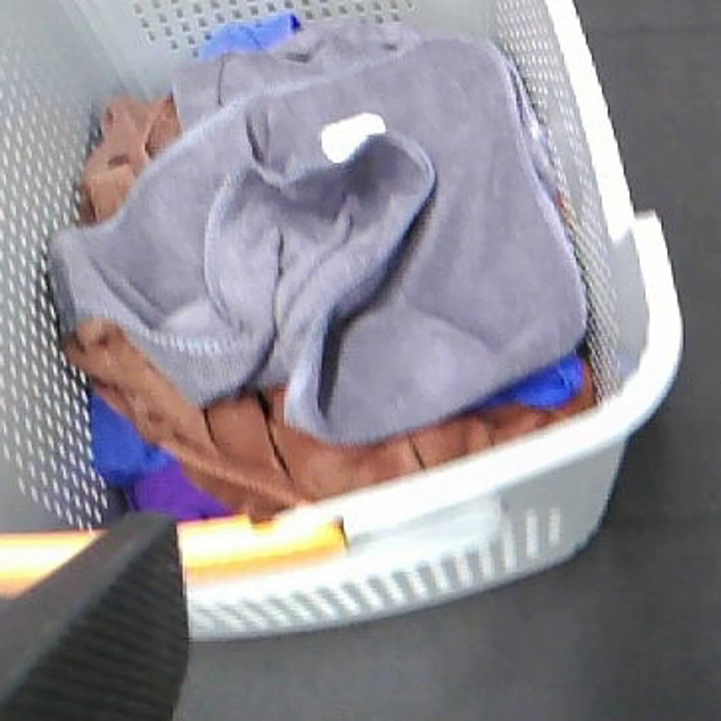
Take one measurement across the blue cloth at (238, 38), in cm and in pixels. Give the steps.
Actual size ≈ 6.0 cm
Endpoints: (201, 46), (298, 26)
Size in the image = √((298 - 201)² + (46 - 26)²) = 99 px
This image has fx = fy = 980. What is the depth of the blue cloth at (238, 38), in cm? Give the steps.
Distance = focal length × actual size / size in the image = 980 × 6.0 / 99 = 59.4 cm
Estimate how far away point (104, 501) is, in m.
0.465
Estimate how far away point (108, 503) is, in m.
0.470
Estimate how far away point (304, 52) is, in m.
0.560
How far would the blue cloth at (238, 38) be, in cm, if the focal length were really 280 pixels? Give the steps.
Distance = focal length × actual size / size in the image = 280 × 6.0 / 99 = 17.0 cm
